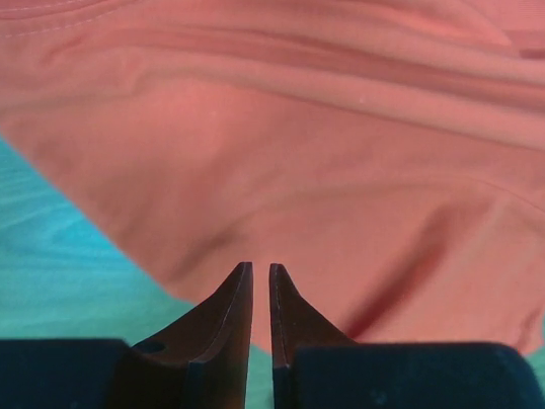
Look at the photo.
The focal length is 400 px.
Operator: the depth at the spot at x=127, y=200?
Options: 1186 millimeters | 309 millimeters | 605 millimeters | 157 millimeters
Robot: 157 millimeters
Operator: Report the point-to-point distance between the spot at x=127, y=200 and the spot at x=165, y=2.
Options: 73 millimeters | 38 millimeters
Robot: 73 millimeters
Operator: Guess how far the spot at x=52, y=115 is from the lens.
Options: 143 millimeters | 310 millimeters
Robot: 143 millimeters
